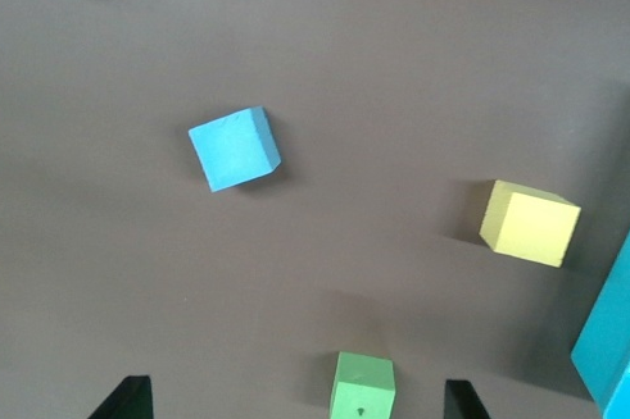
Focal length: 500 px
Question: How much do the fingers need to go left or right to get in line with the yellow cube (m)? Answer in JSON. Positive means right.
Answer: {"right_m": 0.19}

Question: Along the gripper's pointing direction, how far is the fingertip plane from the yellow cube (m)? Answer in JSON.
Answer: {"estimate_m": 0.29}

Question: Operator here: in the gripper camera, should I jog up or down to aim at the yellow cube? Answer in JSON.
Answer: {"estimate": "up"}

